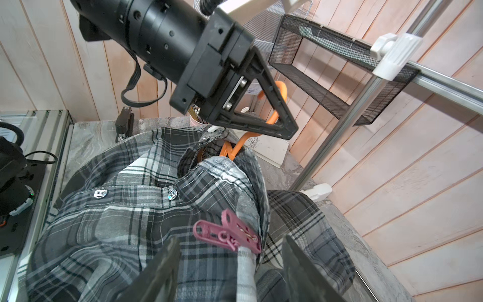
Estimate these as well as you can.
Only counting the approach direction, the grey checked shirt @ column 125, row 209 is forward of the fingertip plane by 7 centimeters.
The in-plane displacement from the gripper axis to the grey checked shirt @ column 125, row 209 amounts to 12 centimeters left and 5 centimeters down.
